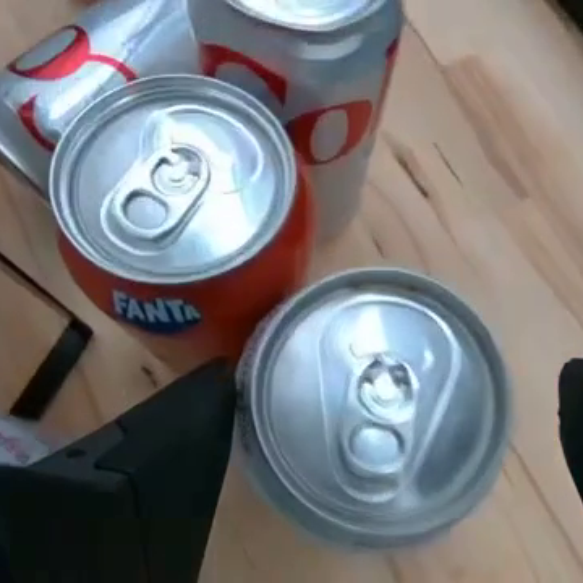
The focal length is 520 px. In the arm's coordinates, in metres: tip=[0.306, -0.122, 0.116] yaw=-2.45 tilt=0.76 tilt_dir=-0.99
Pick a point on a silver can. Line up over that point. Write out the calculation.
Silver can: pixel (128, 41)
Going straight down, the gripper lands at: (402, 382)
Error right in the picture ≈ -0.088 m
Error up in the picture ≈ 0.131 m
Picture right, in the arm's axes = (cos(yaw), sin(yaw)) = (cos(-2.45), sin(-2.45)) = (-0.770, -0.638)
Picture up, in the arm's axes = (-sin(yaw), cos(yaw)) = (0.638, -0.770)
Move = error right · picture right + error up · picture up = -0.088 · (-0.770, -0.638) + 0.131 · (0.638, -0.770) = (0.151, -0.045) m
Target = tip + move = (0.306, -0.122) + (0.151, -0.045) = (0.457, -0.167) m
Distance to move = √(0.151² + (-0.045)²) = 0.158 m
Lined up before the move (within 0.02 m)? 0.158 ≥ 0.02, so no
